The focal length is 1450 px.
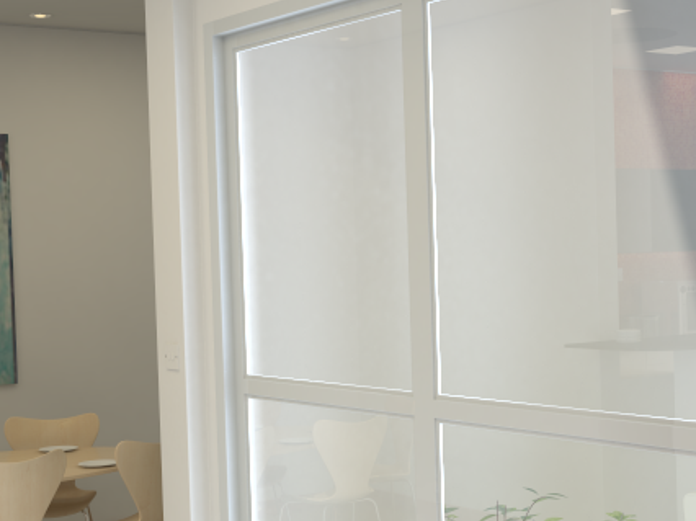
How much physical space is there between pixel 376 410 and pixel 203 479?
1.23 metres

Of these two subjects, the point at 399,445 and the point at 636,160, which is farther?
the point at 399,445

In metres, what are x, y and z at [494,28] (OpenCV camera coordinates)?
(0.46, -0.72, 4.52)

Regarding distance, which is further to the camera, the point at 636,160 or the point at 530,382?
the point at 530,382

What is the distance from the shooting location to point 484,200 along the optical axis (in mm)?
4580

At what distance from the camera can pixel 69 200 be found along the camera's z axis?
907 centimetres

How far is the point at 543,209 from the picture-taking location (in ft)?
14.3

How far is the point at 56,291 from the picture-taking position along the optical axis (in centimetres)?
902

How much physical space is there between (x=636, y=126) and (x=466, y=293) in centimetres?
92

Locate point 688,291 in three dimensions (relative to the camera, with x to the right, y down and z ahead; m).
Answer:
(0.92, 0.08, 3.85)

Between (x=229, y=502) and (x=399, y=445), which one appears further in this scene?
(x=229, y=502)

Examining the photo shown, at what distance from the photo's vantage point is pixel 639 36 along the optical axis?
3985 millimetres

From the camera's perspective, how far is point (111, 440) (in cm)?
920

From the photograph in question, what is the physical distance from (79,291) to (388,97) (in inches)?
179

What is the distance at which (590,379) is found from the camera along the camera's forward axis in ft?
13.7

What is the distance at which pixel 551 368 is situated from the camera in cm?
433

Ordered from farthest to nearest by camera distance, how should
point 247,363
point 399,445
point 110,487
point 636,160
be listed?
1. point 110,487
2. point 247,363
3. point 399,445
4. point 636,160

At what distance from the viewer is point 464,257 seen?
467 cm

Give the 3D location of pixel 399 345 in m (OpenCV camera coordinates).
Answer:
(0.18, 0.29, 5.00)

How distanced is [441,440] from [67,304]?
4.73 meters

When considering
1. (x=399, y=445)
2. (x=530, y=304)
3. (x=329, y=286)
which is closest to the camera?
(x=530, y=304)

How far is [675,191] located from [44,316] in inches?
229

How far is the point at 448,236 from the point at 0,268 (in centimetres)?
473
